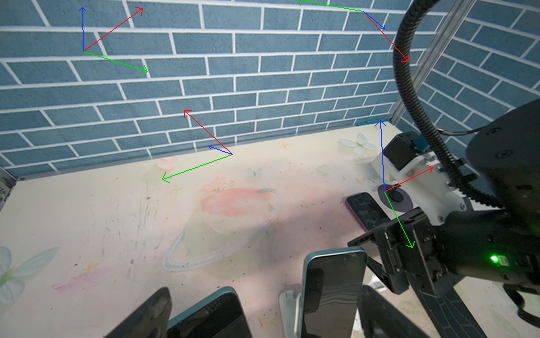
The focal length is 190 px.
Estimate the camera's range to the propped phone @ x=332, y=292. approximately 21.3 centimeters
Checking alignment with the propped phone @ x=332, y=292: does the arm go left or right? right
